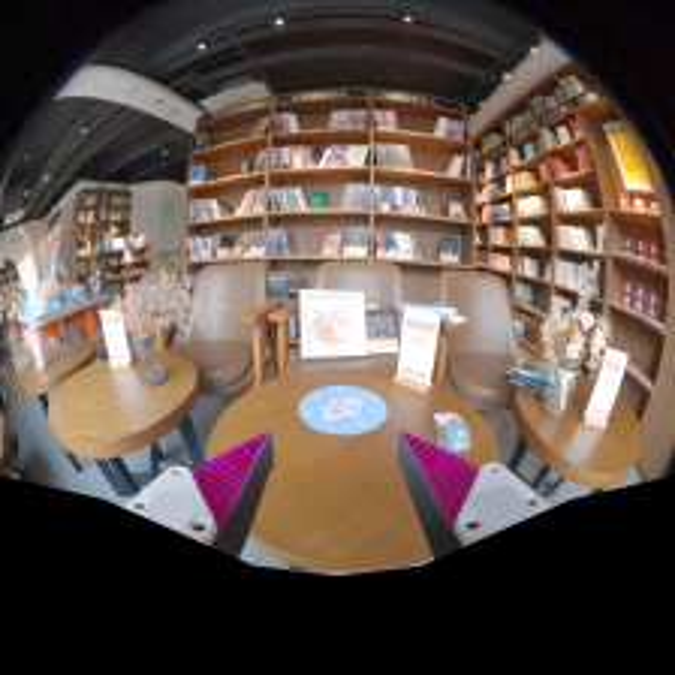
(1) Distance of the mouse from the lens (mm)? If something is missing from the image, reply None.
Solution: 450
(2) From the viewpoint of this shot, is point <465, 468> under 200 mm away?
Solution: yes
